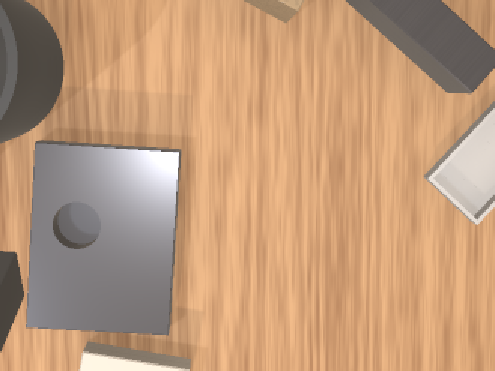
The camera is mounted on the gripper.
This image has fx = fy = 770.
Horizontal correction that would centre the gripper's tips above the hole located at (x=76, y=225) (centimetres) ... 10.0 cm
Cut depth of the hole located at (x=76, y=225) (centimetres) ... 1.4 cm
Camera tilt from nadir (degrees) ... 8 deg
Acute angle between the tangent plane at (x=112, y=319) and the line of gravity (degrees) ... 90 deg
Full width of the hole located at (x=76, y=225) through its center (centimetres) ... 2.7 cm
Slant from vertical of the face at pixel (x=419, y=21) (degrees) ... 90 deg
